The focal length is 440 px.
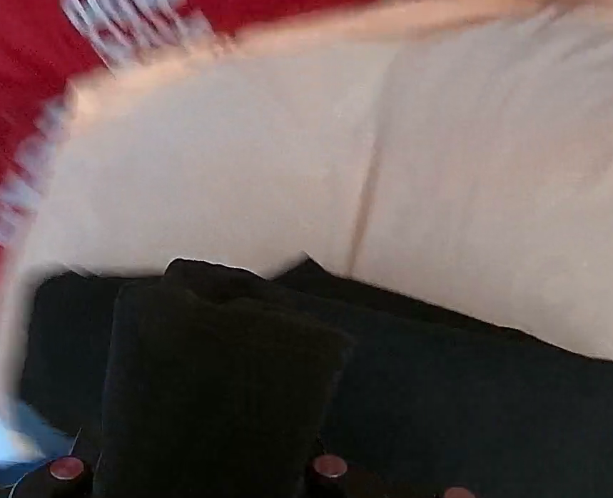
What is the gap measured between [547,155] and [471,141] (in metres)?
0.052

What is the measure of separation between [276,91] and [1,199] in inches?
18.85

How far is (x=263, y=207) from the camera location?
12.66 inches

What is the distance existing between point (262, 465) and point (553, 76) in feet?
0.956

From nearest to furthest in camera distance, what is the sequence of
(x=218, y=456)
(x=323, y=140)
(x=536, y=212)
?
(x=218, y=456)
(x=536, y=212)
(x=323, y=140)

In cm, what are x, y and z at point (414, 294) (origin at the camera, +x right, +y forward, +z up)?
(6.3, 25.0, -2.5)

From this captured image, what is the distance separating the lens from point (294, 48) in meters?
0.359

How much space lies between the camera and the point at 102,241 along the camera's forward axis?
0.389 m

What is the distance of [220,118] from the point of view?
37.3 cm

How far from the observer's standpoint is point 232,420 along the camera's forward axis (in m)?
0.073

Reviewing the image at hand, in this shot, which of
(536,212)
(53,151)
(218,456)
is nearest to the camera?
(218,456)

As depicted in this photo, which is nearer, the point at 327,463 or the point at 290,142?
the point at 327,463

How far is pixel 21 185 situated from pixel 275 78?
0.413 metres

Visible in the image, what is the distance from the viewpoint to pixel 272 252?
0.995 feet

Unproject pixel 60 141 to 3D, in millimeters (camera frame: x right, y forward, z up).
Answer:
(-314, 498, 147)

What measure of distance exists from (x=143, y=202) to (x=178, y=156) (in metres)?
0.053

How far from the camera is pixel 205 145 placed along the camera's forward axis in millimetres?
370

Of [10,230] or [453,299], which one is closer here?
[453,299]

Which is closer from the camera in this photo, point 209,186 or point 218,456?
point 218,456

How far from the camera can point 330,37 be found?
13.51 inches

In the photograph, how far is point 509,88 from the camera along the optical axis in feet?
0.850

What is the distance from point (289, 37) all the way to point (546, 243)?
0.275 metres

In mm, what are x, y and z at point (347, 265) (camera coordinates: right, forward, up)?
(26, 275, -10)
